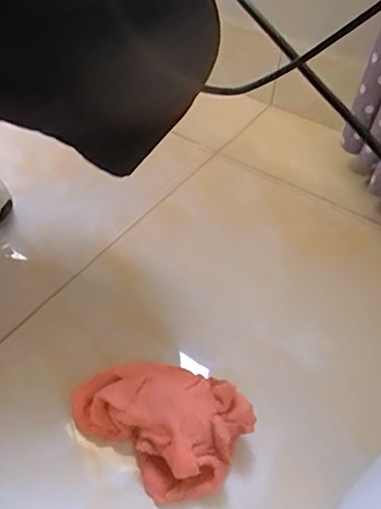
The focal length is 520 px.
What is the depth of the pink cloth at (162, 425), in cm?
54.4
